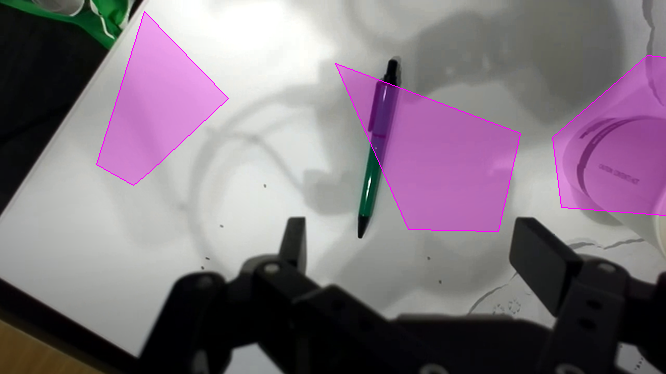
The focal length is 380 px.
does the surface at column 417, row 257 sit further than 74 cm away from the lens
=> No
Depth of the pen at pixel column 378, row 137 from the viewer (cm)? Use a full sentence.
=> The distance between the lens and the pen at pixel column 378, row 137 is 28.1 cm.
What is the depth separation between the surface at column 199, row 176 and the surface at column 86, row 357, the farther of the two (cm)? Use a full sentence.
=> The depth of the surface at column 86, row 357 minus the depth of the surface at column 199, row 176 comes out to 6.5 cm.
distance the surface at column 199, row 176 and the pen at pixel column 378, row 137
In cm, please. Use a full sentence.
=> The 3D distance between the surface at column 199, row 176 and the pen at pixel column 378, row 137 comes to 13.9 cm.
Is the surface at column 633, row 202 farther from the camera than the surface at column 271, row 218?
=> No
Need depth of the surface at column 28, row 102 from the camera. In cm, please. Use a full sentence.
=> The range from the camera to the surface at column 28, row 102 is 99.2 cm.
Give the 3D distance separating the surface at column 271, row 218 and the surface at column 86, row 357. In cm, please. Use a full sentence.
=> In the real scene, the surface at column 271, row 218 and the surface at column 86, row 357 are separated by 22.9 cm, point to point.
